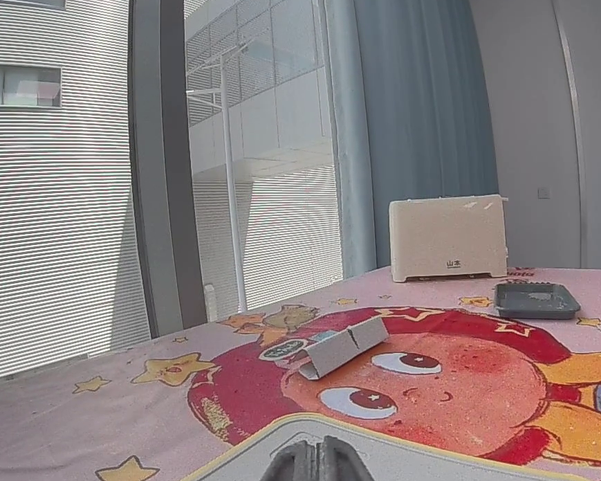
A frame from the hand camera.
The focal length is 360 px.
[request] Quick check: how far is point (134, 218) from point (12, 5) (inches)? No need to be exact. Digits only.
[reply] 23
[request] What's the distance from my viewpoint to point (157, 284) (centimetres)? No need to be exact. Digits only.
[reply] 82
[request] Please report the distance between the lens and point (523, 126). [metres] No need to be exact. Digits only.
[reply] 2.61
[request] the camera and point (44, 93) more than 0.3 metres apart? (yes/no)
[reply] yes
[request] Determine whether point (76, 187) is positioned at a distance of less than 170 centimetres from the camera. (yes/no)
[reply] yes
